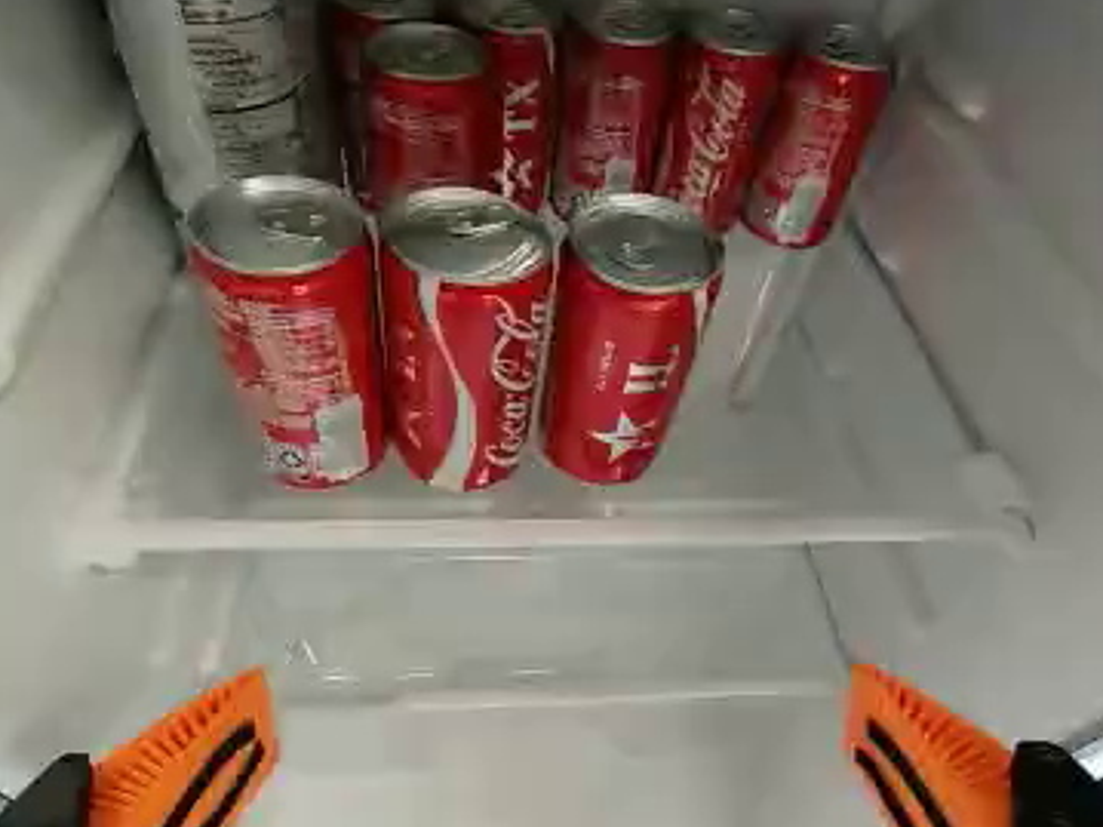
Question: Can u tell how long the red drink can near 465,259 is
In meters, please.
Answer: 0.110 m

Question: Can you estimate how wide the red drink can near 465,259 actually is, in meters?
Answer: 0.055 m

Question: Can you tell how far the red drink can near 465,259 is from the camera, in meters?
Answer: 0.233 m

